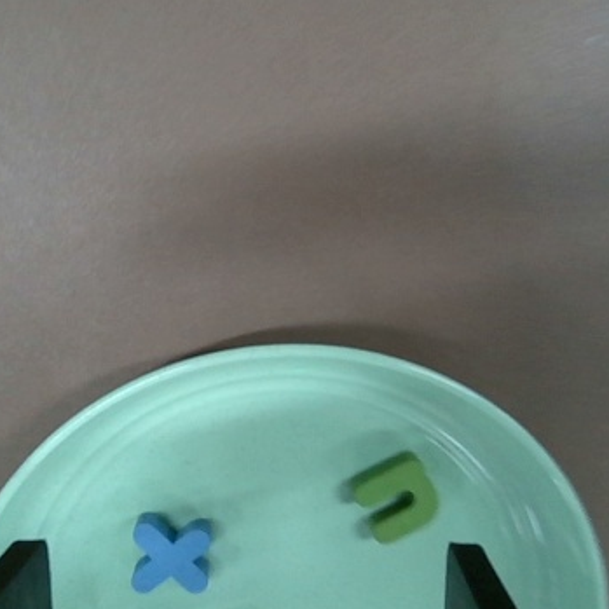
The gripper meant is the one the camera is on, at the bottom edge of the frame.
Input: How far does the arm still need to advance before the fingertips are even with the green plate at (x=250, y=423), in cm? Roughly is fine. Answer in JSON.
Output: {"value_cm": 5}
